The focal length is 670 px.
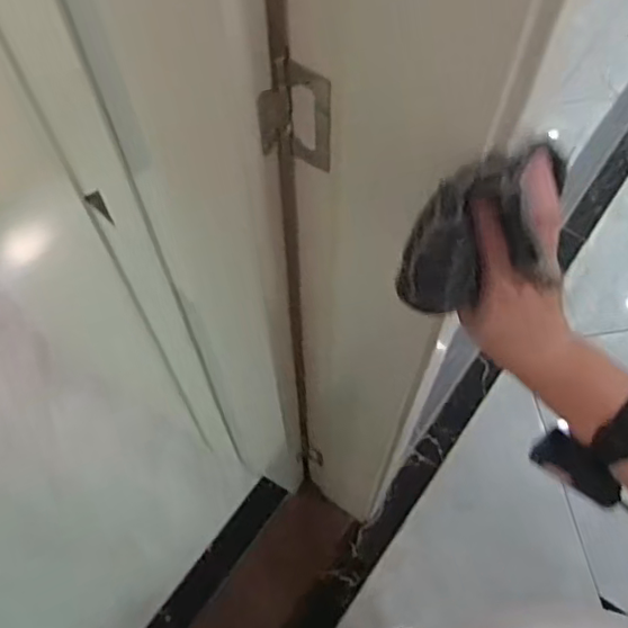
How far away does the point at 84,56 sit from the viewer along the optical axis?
52.2cm

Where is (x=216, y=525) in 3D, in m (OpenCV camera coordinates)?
(-0.218, 0.472, 1.501)

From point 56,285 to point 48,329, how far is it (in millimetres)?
113

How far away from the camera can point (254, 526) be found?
1490 millimetres

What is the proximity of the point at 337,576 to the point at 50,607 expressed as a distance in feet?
2.04

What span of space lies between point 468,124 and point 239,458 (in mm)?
1226

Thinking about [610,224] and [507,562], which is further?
[610,224]

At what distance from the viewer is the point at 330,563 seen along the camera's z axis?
57.57 inches

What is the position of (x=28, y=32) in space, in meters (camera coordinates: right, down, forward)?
(-0.228, -0.225, 0.536)

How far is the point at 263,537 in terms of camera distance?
4.851 feet

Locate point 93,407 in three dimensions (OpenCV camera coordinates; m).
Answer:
(-0.521, 0.223, 1.589)

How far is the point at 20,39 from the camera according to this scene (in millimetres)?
553

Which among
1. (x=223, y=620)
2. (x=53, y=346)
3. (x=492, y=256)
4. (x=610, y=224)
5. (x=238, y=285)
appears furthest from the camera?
(x=610, y=224)

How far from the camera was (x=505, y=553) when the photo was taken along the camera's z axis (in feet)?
4.78

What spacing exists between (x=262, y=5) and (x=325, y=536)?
1258 mm

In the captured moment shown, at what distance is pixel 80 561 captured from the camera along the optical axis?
4.898 feet

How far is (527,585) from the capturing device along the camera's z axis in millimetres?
1432

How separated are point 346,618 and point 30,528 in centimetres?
73.0

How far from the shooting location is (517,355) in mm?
493

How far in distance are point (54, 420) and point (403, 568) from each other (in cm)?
87.1

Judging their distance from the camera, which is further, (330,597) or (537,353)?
(330,597)

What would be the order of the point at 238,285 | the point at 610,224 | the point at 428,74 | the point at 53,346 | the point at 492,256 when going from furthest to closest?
the point at 610,224 > the point at 53,346 > the point at 238,285 > the point at 492,256 > the point at 428,74
